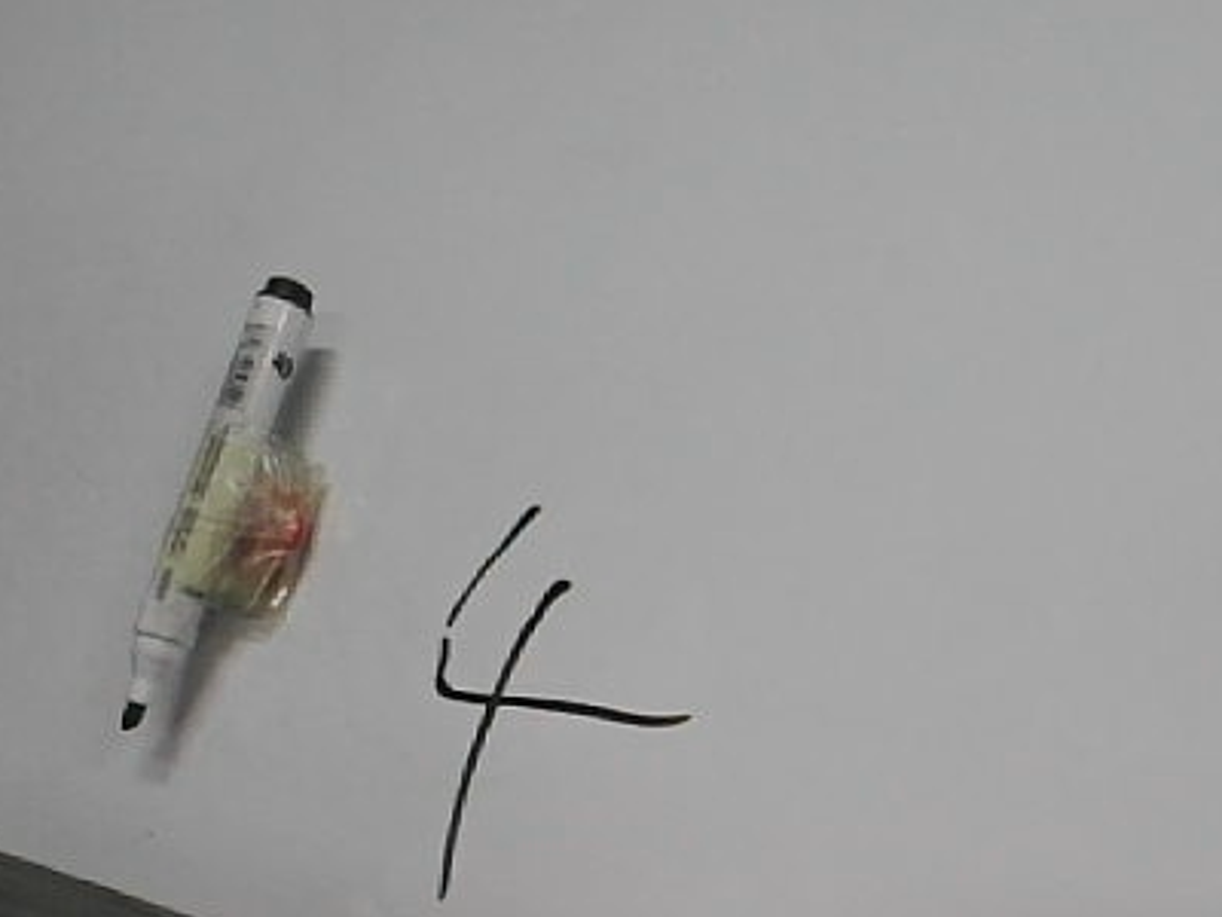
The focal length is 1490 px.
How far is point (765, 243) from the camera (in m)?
0.39
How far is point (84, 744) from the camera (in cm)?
43.8
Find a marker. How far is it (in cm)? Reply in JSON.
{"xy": [255, 383], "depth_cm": 42.0}
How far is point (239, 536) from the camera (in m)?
0.41
